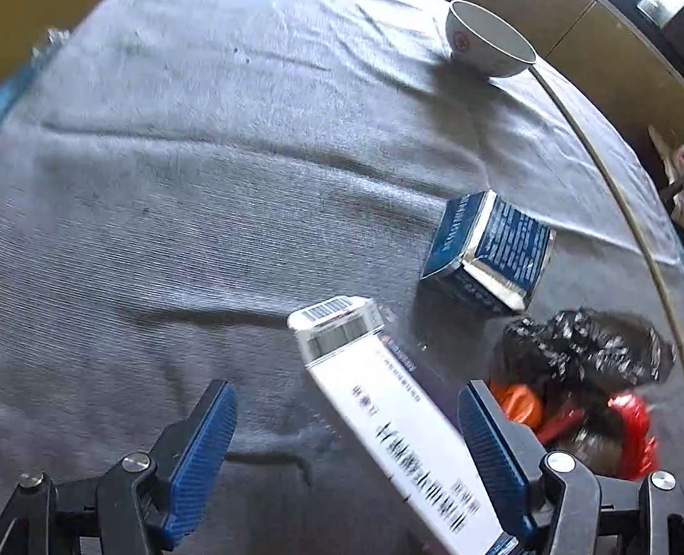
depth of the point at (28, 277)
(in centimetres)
15.4 centimetres

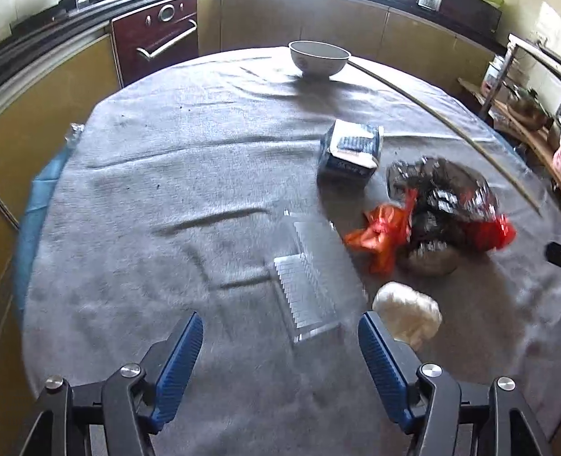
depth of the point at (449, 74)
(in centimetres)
119.8 centimetres

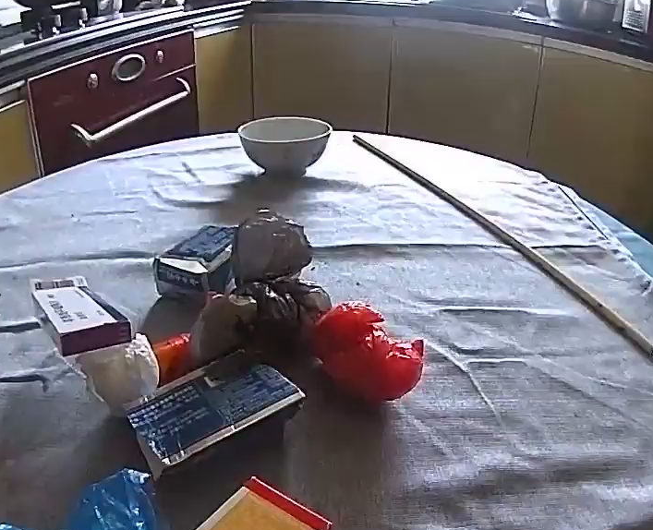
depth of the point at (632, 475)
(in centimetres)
30.0 centimetres

